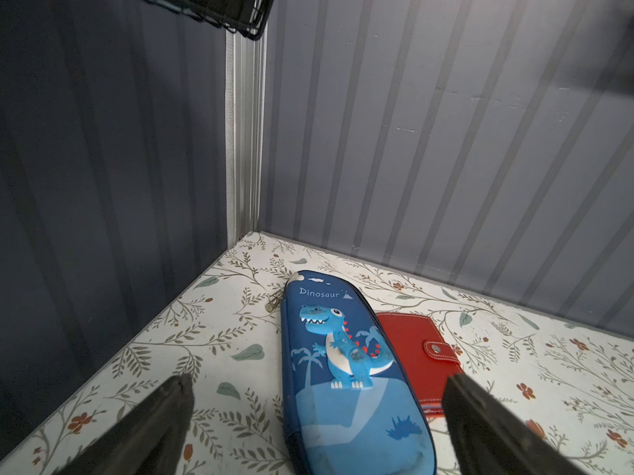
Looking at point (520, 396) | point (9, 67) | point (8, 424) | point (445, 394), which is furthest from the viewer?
point (520, 396)

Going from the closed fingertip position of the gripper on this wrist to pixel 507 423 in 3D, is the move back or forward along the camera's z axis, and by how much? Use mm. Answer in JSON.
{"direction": "back", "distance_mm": 25}

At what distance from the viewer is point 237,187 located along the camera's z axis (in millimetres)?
472

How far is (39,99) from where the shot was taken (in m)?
0.188

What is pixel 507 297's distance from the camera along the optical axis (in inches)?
17.39

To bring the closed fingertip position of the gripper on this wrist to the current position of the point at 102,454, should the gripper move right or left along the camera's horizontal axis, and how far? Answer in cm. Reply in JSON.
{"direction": "left", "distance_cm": 4.9}

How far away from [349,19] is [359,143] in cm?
15.2

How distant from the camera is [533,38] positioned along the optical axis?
12.47 inches

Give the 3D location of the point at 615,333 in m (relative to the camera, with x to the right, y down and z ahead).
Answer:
(0.457, 0.137, 0.414)

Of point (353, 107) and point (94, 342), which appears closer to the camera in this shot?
point (94, 342)

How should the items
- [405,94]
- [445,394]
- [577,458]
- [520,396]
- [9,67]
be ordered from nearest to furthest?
[445,394] < [9,67] < [577,458] < [520,396] < [405,94]

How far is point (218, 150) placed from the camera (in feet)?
1.372

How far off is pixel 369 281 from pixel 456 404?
31.2cm

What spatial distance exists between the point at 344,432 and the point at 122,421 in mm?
161

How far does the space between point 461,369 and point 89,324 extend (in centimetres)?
37.6

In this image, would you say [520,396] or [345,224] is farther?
[345,224]

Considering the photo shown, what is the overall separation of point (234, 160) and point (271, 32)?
186mm

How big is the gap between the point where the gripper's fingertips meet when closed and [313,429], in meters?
0.123

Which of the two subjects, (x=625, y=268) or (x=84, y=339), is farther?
(x=625, y=268)

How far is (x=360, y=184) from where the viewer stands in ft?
1.450

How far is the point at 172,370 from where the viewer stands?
0.241 metres

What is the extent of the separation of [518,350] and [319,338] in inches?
10.26

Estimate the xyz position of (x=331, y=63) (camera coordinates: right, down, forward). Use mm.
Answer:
(21, -236, 387)

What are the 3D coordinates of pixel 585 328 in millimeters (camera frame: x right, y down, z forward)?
(381, 121, 383)

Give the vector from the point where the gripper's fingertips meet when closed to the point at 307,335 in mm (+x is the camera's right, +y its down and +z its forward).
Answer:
(-8, 35, 154)

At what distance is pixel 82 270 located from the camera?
24.6cm

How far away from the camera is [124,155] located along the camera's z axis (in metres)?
0.264
